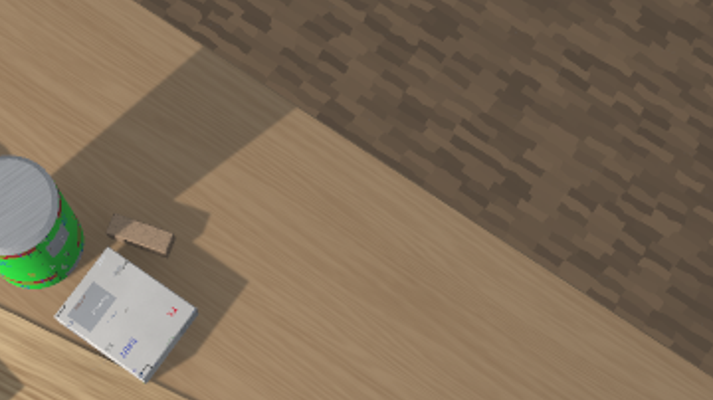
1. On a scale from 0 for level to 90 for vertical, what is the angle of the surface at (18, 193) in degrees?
around 0°
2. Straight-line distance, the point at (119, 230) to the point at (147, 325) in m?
around 0.080 m
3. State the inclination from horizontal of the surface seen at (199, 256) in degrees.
around 0°
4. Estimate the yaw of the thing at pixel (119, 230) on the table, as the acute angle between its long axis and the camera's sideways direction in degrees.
around 19°
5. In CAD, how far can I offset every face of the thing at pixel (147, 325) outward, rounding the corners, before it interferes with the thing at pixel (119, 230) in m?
around 0.011 m
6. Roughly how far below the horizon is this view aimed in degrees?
around 73°
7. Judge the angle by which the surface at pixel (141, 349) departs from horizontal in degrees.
around 0°
